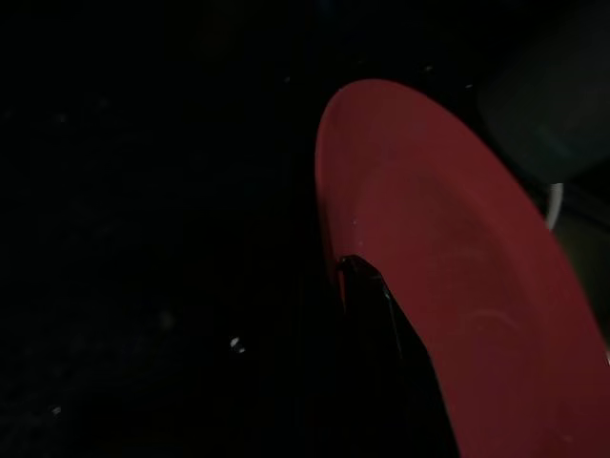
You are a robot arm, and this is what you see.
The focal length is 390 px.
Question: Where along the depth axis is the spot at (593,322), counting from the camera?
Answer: 20.7 cm

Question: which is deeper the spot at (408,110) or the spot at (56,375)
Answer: the spot at (408,110)

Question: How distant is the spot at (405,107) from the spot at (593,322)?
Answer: 15.3 cm

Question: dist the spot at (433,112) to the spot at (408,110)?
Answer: 2.0 cm

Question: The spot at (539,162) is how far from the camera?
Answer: 32.4 cm

